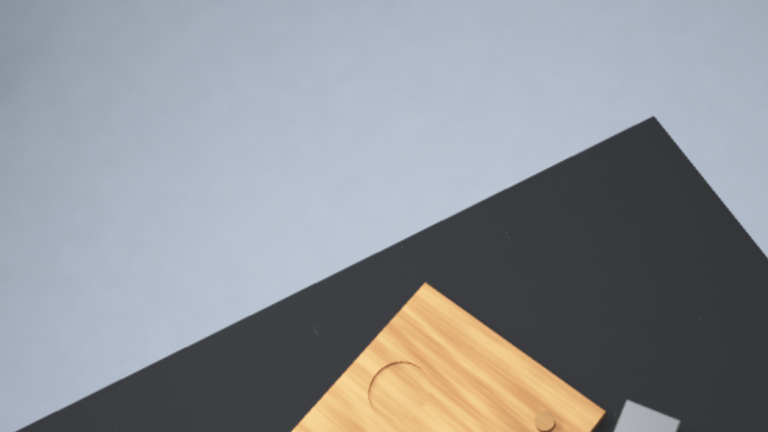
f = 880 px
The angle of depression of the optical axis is 55 deg.
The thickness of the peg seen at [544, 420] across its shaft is 0.016m.
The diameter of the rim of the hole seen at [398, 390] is 0.052m.
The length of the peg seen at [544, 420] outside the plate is 0.007m.
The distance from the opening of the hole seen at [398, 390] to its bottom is 0.004m.
